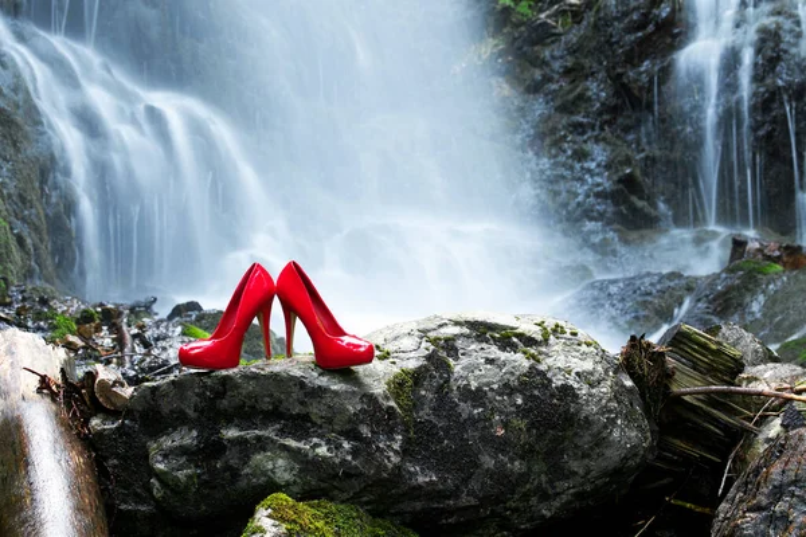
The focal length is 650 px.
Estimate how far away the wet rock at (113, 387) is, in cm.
290.6
